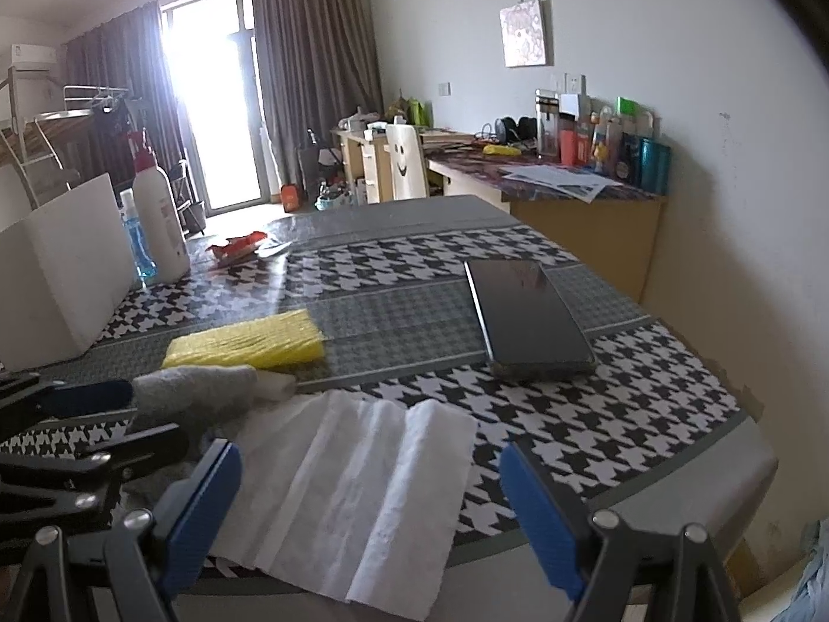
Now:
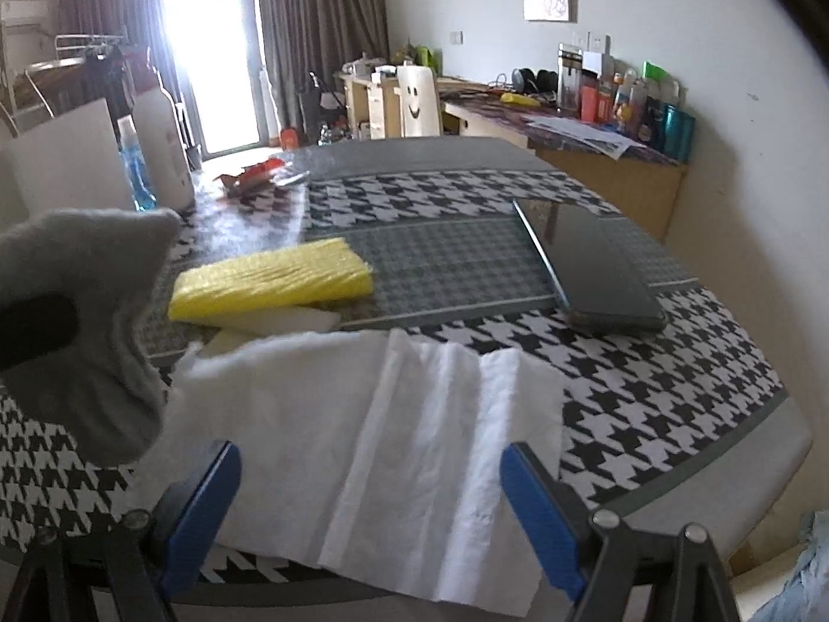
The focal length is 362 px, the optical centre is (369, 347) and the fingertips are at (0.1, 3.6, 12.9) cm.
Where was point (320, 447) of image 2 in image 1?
[264, 482]
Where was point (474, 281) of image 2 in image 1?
[415, 343]
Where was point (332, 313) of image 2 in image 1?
[288, 376]
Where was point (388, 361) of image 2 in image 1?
[326, 417]
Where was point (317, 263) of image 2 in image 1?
[280, 332]
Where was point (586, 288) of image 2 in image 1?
[514, 341]
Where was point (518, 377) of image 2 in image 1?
[430, 425]
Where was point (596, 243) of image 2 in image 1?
[531, 298]
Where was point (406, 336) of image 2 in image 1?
[346, 394]
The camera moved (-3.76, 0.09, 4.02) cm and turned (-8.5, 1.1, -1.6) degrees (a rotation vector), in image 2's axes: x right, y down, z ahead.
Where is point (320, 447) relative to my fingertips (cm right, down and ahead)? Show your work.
Same point in image 1: (264, 482)
Lens distortion: too large to triangulate
Depth by eye ≈ 14.1 cm
Right of the camera = (x − centre x) × depth ÷ focal length = (320 − 369) × 14.1 ÷ 362 = -1.9 cm
Down from the camera = (y − centre y) × depth ÷ focal length = (447 − 347) × 14.1 ÷ 362 = 3.9 cm
From the fingertips = (right, down, depth) − fingertips = (-1.9, 3.9, 14.1) − (0.1, 3.6, 12.9) = (-2.0, 0.3, 1.2) cm
Would the fingertips close on that exact spot? maybe
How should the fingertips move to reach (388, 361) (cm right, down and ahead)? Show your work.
Same point in image 1: (326, 417)
Lens distortion: small
With the camera's turn undone = (326, 417) rotated by (8.5, -1.1, 1.6) degrees = (319, 361)
Shift in x = 319 − 388 = -69 px
Pixels from centre = 319 − 369 = -50 px
Depth = (focal length × move right − pixels from centre × move ahead) ÷ shift = (362 × (-3.76) − (-50) × 4.02) ÷ (-69) = (-1361.12 − (-201)) ÷ (-69) = -1160.12 ÷ (-69) = 16.8 cm
Right of the camera = (x − centre x) × depth ÷ focal length = (388 − 369) × 16.8 ÷ 362 = 0.9 cm
Down from the camera = (y − centre y) × depth ÷ focal length = (361 − 347) × 16.8 ÷ 362 = 0.6 cm
From the fingertips = (right, down, depth) − fingertips = (0.9, 0.6, 16.8) − (0.1, 3.6, 12.9) = (0.8, -3.0, 3.9) cm
Would the fingertips close on that exact spot? no
